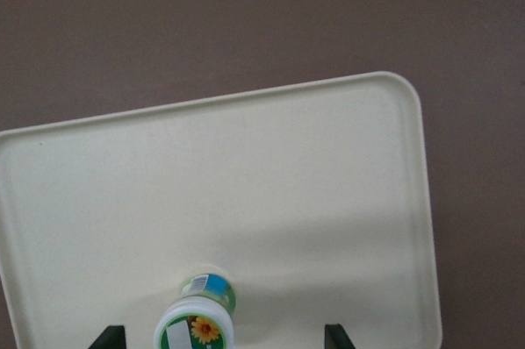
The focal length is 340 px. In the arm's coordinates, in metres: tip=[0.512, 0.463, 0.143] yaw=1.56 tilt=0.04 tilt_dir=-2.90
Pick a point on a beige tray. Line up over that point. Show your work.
Beige tray: pixel (226, 175)
Going straight down, the gripper lands at: (240, 255)
Gap right in the picture ~ -0.010 m
Gap up in the picture ~ 0.071 m
Picture right, in the arm's axes = (cos(yaw), sin(yaw)) = (cos(1.56), sin(1.56)) = (0.011, 1.000)
Picture up, in the arm's axes = (-sin(yaw), cos(yaw)) = (-1.000, 0.011)
Move = gap right * picture right + gap up * picture up = -0.010 * (0.011, 1.000) + 0.071 * (-1.000, 0.011) = (-0.071, -0.009) m
Target = tip + move = (0.512, 0.463) + (-0.071, -0.009) = (0.441, 0.454) m
Distance to move = sqrt((-0.071)**2 + (-0.009)**2) = 0.072 m
Lined up to begin with (within 0.02 m)? 0.072 >= 0.02, so no
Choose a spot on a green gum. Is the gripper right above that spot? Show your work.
Green gum: pixel (193, 338)
Going straight down, the gripper lands at: (240, 255)
Gap right in the picture ~ -0.030 m
Gap up in the picture ~ -0.039 m
Picture right, in the arm's axes = (cos(yaw), sin(yaw)) = (cos(1.56), sin(1.56)) = (0.011, 1.000)
Picture up, in the arm's axes = (-sin(yaw), cos(yaw)) = (-1.000, 0.011)
Move = gap right * picture right + gap up * picture up = -0.030 * (0.011, 1.000) + (-0.039) * (-1.000, 0.011) = (0.039, -0.030) m
Target = tip + move = (0.512, 0.463) + (0.039, -0.030) = (0.551, 0.433) m
Distance to move = sqrt(0.039**2 + (-0.030)**2) = 0.049 m
Lined up (within 0.02 m)? 0.049 >= 0.02, so no
